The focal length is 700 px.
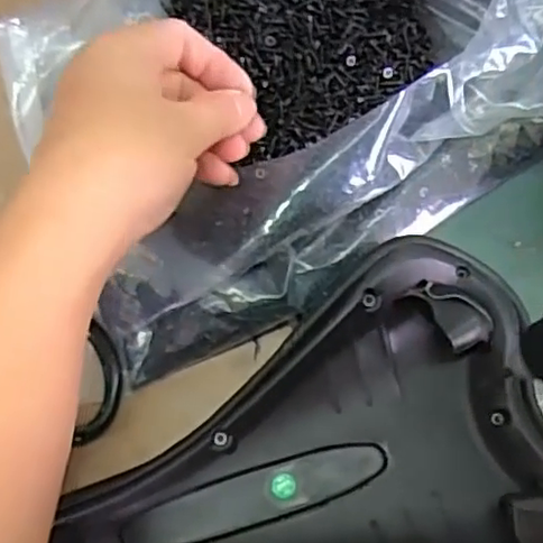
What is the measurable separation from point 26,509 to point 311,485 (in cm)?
11.4

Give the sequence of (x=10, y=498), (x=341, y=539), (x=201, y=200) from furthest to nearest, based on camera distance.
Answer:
(x=201, y=200), (x=341, y=539), (x=10, y=498)

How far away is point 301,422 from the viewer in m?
0.30

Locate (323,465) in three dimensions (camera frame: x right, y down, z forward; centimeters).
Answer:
(2.2, 8.3, 30.0)

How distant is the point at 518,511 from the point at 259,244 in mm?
162

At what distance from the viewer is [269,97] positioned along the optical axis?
37.2 cm

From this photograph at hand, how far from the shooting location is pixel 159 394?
0.35 m

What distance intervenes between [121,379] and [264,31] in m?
0.20

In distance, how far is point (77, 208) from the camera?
247 millimetres

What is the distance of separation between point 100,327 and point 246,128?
0.12 meters

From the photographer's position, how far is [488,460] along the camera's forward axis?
0.964 feet

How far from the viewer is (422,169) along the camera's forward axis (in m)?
0.36

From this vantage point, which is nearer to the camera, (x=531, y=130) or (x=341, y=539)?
(x=341, y=539)

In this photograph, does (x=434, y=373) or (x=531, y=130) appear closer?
(x=434, y=373)

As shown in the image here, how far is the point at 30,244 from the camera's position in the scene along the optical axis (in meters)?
0.24

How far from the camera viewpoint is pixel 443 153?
14.29 inches

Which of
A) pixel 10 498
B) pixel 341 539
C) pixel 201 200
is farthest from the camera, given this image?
pixel 201 200

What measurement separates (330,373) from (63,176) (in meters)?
0.13

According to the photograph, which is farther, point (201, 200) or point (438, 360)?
point (201, 200)

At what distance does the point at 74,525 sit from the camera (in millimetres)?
299

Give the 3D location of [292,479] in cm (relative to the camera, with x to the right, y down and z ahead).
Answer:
(0.9, 8.9, 29.9)

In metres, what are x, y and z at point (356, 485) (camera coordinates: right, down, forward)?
(0.036, 0.090, 0.293)

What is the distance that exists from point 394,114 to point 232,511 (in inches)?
7.53
